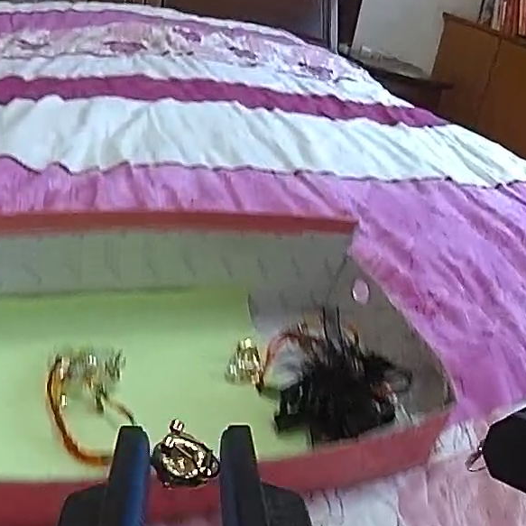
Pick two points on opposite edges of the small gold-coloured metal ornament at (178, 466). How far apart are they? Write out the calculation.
Real size ≈ 1.3 cm
Endpoints: (163, 483), (201, 442)
Size in pixels = √((201 - 163)² + (483 - 442)²) = 56 px
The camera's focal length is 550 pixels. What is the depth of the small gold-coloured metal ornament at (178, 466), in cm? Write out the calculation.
Depth = focal length · real size / size in pixels = 550 · 1.3 / 56 = 12.8 cm
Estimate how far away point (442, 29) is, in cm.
208.0
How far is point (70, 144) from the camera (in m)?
0.626
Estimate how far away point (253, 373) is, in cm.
34.9
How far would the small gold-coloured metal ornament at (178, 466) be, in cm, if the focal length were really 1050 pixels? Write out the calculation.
Depth = focal length · real size / size in pixels = 1050 · 1.3 / 56 = 24.4 cm
